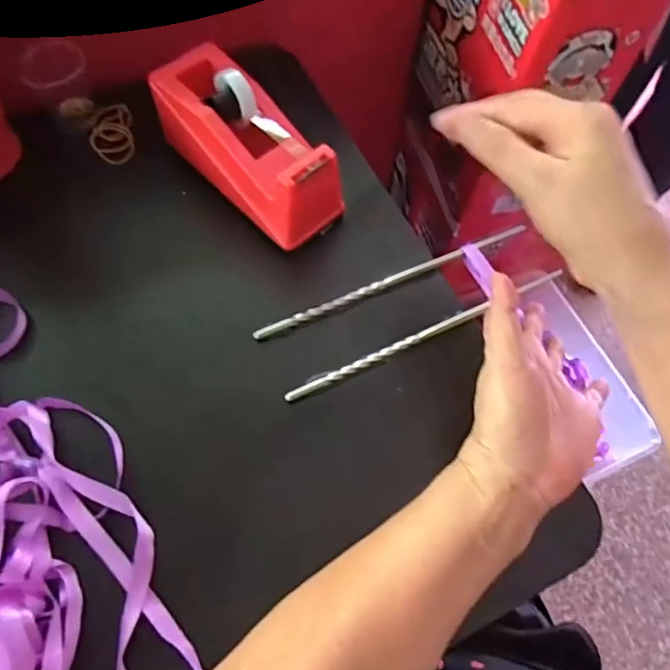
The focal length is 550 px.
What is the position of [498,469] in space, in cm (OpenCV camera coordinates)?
(8.6, 7.1, 29.1)

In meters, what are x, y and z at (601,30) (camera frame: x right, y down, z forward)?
(0.207, -0.236, 0.429)

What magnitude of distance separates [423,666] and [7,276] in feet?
1.560

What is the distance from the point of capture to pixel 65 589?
0.978 ft

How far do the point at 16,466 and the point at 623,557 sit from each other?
110.7 centimetres

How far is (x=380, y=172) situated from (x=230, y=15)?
0.276 m

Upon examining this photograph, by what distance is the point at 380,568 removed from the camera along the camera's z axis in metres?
0.270

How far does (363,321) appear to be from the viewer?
560 millimetres

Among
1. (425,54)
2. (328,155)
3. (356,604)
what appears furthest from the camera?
(425,54)

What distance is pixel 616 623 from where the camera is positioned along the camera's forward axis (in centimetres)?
101.3

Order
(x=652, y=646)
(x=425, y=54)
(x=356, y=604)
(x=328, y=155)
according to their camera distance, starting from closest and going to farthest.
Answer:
(x=356, y=604), (x=328, y=155), (x=425, y=54), (x=652, y=646)

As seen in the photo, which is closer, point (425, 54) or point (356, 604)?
point (356, 604)

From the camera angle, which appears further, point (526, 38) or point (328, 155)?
point (526, 38)

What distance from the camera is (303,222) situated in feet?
1.288

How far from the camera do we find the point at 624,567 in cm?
105.7

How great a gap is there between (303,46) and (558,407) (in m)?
0.612

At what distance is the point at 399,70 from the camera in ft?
2.432

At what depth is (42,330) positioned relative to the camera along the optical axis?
1.790ft

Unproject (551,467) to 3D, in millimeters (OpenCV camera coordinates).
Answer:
(118, 72, 300)

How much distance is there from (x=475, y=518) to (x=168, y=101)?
34.4 cm

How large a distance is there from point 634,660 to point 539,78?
1.031 meters

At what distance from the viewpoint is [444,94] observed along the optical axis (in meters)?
0.594
